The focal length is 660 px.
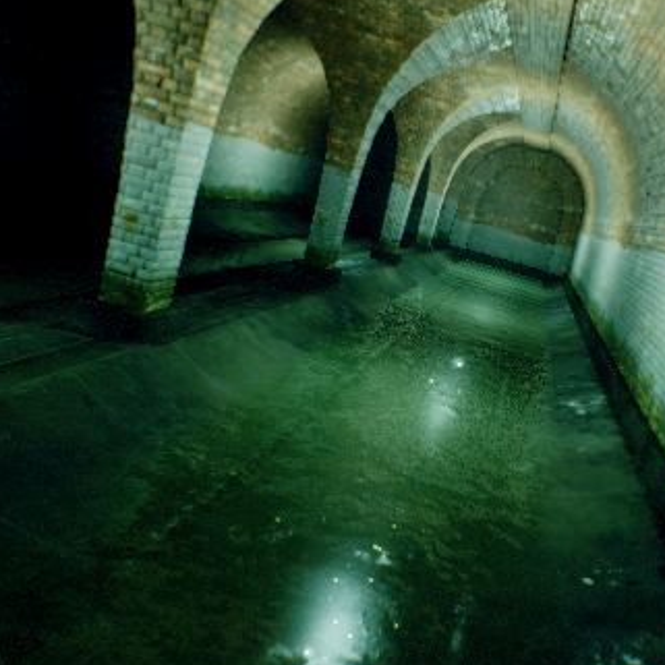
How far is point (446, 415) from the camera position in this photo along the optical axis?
24.1 ft

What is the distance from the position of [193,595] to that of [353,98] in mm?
7978

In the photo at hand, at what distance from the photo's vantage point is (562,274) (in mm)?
23417

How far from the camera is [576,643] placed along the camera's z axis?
11.6 ft

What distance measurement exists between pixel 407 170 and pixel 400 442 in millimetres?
9877

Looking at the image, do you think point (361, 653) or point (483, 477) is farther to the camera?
point (483, 477)

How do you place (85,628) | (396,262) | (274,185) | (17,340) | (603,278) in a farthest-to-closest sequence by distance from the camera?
(274,185) → (396,262) → (603,278) → (17,340) → (85,628)

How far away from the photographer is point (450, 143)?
1899 cm

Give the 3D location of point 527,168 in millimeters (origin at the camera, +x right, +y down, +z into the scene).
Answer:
(7312, -6148, 23573)

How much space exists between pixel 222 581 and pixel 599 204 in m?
15.3

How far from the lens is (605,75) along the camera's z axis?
8.87 metres

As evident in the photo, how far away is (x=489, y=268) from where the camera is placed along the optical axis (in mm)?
24543

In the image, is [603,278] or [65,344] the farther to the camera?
[603,278]

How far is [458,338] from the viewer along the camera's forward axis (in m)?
11.4

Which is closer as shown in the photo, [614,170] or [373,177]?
[614,170]

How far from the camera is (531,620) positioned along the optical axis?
3743 millimetres

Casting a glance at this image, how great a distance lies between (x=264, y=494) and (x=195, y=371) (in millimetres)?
1598

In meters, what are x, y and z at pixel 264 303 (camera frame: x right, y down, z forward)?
(-0.77, -0.38, 8.47)

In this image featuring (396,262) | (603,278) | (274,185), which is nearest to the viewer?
(603,278)

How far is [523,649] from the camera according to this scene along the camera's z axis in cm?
350

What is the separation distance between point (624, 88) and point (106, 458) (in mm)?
7904

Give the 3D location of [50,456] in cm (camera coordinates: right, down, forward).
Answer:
(-160, 71, 435)

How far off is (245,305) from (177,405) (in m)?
2.76
